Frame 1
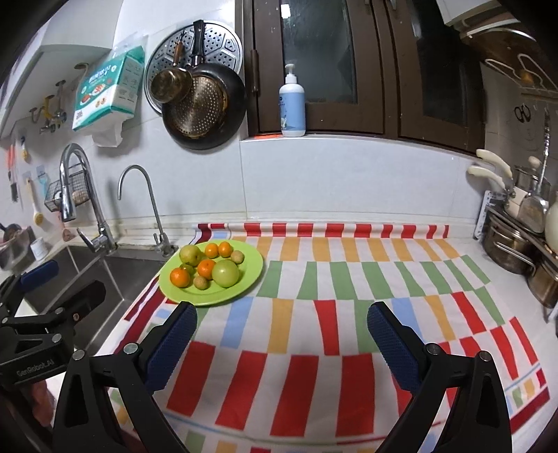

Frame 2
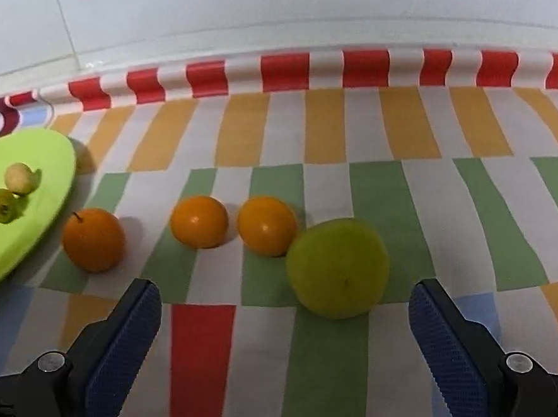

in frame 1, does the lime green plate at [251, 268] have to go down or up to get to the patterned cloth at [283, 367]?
down
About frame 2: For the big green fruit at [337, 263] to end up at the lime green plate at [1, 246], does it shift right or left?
left
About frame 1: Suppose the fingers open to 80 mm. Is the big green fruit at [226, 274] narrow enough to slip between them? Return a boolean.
True
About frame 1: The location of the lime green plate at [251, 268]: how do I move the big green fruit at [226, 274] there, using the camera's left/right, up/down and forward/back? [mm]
37 to the right, 5 up and 54 forward
